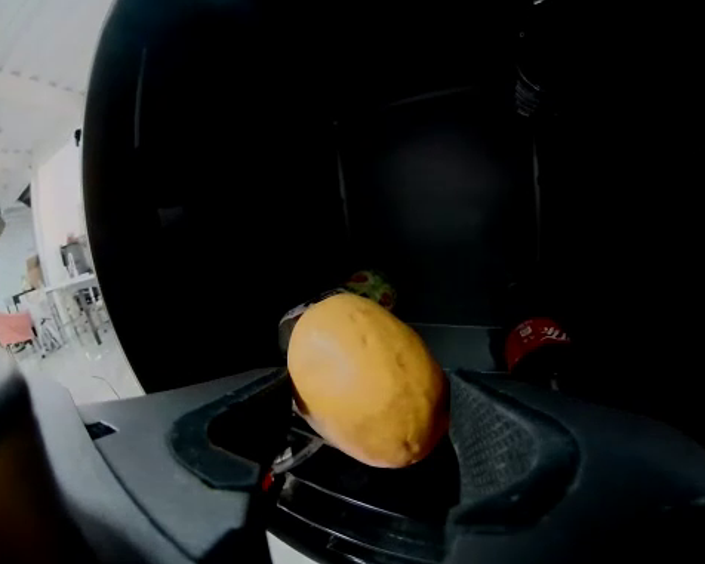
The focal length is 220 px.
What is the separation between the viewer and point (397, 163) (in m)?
0.299

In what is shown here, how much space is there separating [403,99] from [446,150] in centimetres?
10.0

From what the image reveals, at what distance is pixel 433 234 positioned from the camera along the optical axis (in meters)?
0.312

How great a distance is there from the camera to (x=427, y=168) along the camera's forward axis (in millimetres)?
281

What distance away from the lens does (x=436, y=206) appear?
296 mm

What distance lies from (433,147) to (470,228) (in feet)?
0.415

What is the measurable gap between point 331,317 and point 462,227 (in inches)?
10.57

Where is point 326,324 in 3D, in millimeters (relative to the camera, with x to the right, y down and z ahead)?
(-11, 18, 93)

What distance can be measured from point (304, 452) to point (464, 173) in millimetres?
401

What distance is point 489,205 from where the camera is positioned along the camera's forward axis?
0.258 meters

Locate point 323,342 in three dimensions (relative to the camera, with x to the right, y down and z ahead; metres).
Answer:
(-0.012, 0.024, 0.089)

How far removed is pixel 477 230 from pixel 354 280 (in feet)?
0.630

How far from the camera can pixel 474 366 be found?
0.868 ft

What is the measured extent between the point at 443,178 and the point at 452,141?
0.053 meters

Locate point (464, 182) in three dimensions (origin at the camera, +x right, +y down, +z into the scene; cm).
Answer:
(15.2, -13.3, 26.4)

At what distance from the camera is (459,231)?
0.291m

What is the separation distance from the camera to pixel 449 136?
250 millimetres

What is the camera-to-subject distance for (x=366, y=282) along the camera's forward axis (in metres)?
0.333
